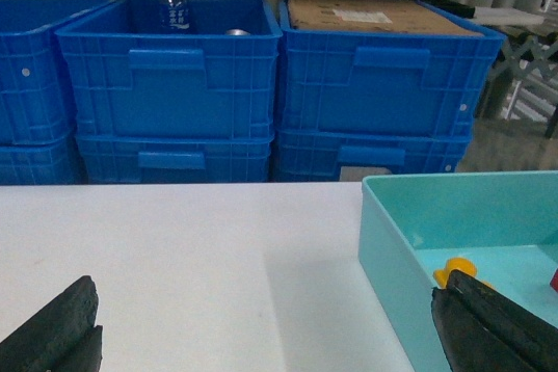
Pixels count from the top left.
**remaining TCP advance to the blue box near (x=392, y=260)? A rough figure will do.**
0.23 metres

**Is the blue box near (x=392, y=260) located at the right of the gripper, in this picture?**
Yes

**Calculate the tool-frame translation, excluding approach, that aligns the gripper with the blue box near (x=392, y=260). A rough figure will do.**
0.14 metres right, 0.18 metres down

